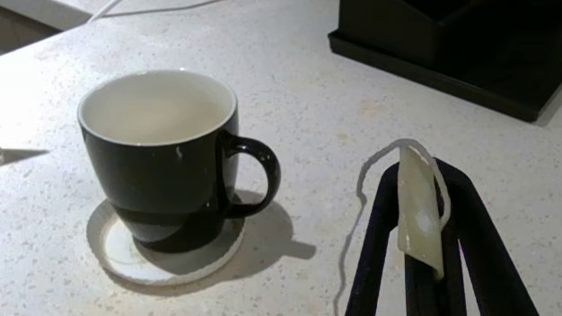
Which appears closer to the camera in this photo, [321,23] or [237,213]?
[237,213]

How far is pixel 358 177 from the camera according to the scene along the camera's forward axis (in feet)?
1.54

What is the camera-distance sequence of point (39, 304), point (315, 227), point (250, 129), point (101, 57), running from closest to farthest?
point (39, 304)
point (315, 227)
point (250, 129)
point (101, 57)

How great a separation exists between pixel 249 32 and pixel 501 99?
0.29 m

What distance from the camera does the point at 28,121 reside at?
541 millimetres

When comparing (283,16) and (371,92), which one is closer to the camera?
(371,92)

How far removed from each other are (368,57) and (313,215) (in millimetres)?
245

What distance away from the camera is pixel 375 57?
2.008 ft

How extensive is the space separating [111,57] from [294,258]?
13.40 inches

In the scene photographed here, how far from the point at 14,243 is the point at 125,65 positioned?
0.25m

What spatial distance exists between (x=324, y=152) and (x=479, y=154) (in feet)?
0.44

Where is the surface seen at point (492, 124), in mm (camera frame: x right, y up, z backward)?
(197, 32, -534)

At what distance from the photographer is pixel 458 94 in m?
0.57

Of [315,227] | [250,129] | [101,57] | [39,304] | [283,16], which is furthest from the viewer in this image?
[283,16]

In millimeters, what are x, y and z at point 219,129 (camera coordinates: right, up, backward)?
(-35, 16, -356)

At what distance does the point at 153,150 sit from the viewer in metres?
0.34

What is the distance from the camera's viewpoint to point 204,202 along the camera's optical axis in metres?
0.38

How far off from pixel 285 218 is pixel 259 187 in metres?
0.04

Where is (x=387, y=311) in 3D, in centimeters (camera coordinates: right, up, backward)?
(6.4, -9.4, -35.0)

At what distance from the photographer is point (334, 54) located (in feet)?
2.11

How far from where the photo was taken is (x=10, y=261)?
40.6cm

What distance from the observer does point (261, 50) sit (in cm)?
65.1

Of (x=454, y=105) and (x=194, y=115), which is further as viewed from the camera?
(x=454, y=105)
